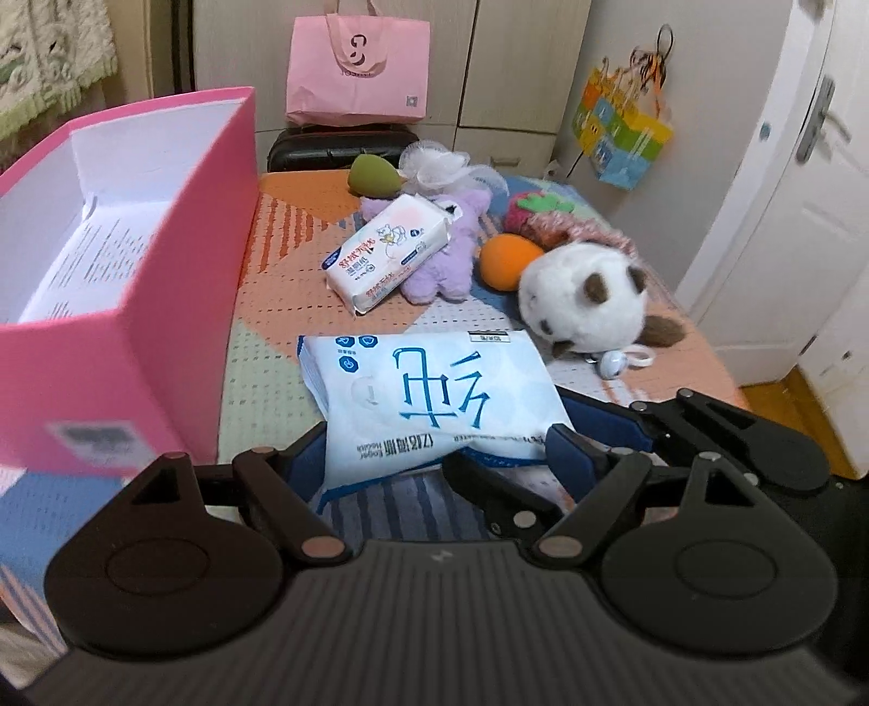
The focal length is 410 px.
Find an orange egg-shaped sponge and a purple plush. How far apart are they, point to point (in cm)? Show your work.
Orange egg-shaped sponge: at (505, 253), depth ≈ 27.0 cm
Purple plush: at (445, 273), depth ≈ 26.6 cm
Offset in the image plane ≈ 4.4 cm
Depth offset = 27.0 - 26.6 = 0.4 cm
Straight-line distance = √(offset in the image plane² + depth offset²) = √(4.4² + 0.4²) = 4.4 cm
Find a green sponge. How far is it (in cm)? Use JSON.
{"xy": [372, 177], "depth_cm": 35.0}
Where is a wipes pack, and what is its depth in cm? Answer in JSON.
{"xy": [402, 401], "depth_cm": 14.6}
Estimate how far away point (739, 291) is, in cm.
80.6
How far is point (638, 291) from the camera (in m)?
0.220
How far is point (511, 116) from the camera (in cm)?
105.4
